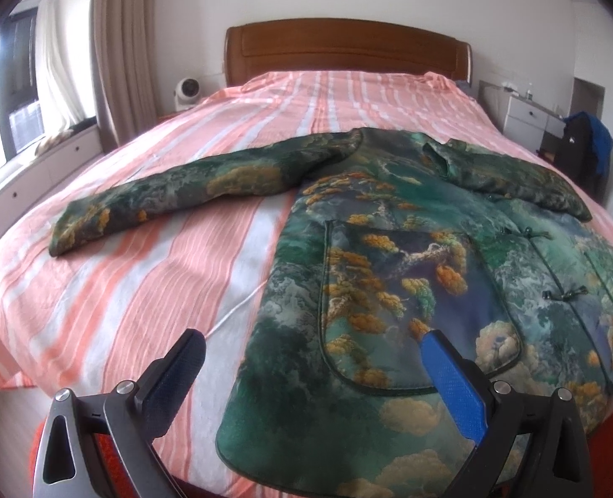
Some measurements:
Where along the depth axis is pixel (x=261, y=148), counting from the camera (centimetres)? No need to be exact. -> Maybe 42cm.
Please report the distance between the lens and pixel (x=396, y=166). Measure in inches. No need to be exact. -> About 13in.
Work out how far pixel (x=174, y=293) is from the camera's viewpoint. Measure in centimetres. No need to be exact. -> Roughly 19cm from the viewpoint.
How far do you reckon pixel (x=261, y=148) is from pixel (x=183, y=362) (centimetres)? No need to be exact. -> Looks like 40cm.
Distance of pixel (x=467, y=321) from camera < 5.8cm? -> no
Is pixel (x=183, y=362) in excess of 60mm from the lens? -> yes
